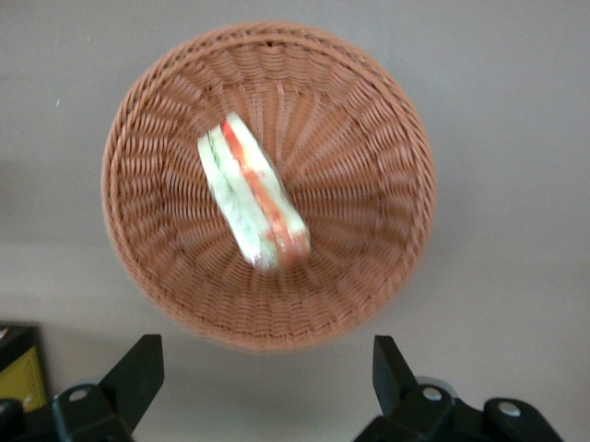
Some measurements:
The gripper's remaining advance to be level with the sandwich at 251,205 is 11cm.
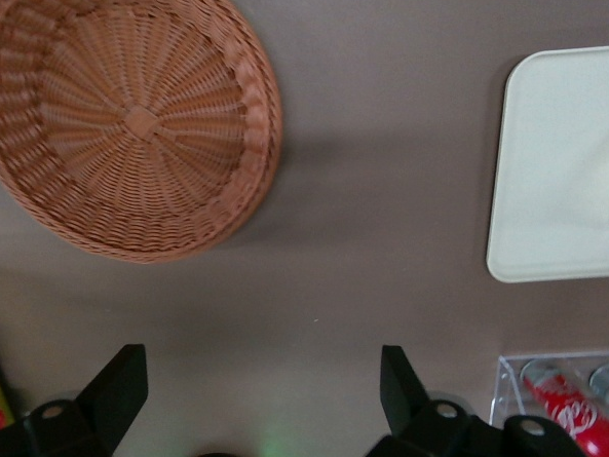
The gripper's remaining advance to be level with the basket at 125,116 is 28cm.
